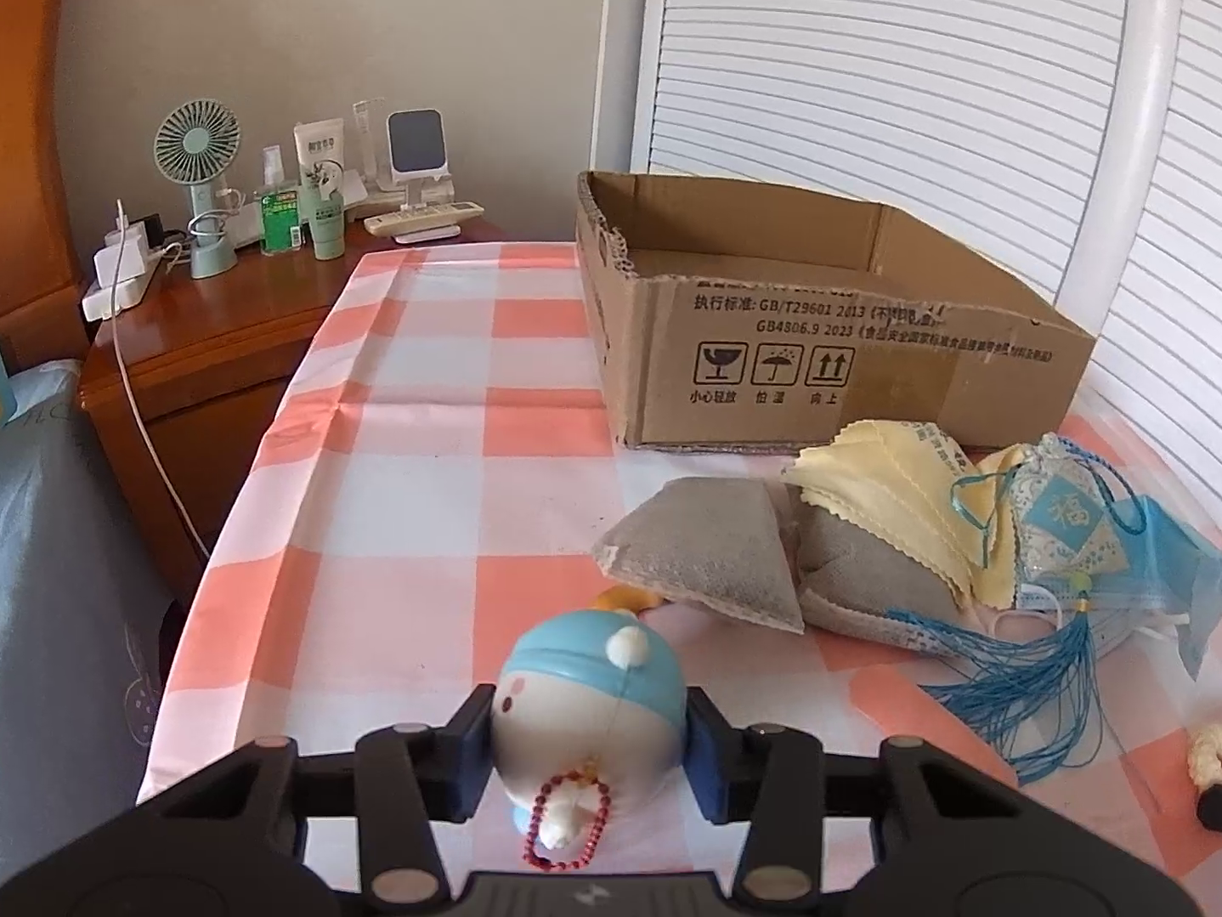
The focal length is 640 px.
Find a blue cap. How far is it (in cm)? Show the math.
Position in the image: (567, 648)
Endpoints: (527, 631), (683, 682)
Size in pixels = sqrt((683 - 527)**2 + (682 - 631)**2) = 164 px
Physical size ~ 3.3 cm
Distance = focal length * physical size / size in pixels = 640 * 3.3 / 164 = 12.9 cm
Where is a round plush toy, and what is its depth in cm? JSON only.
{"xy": [586, 716], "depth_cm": 11.3}
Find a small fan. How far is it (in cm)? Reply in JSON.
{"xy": [199, 138], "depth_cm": 47.3}
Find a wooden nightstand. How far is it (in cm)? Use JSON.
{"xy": [213, 353], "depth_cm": 45.1}
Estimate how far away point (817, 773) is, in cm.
8.2
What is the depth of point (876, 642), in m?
0.192
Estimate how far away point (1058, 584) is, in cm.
18.7
